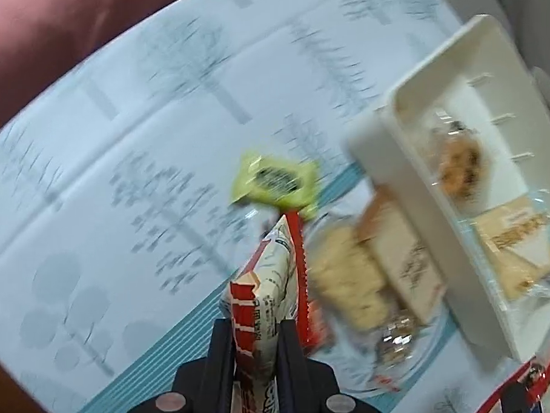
- estimated 3D distance, the white storage bin at (477, 77) to the green packet at (285, 184): 31.1 centimetres.
- the green packet at (285, 184) aperture needed: 4.0 centimetres.
- farther of the white storage bin at (477, 77) and the green packet at (285, 184): The white storage bin.
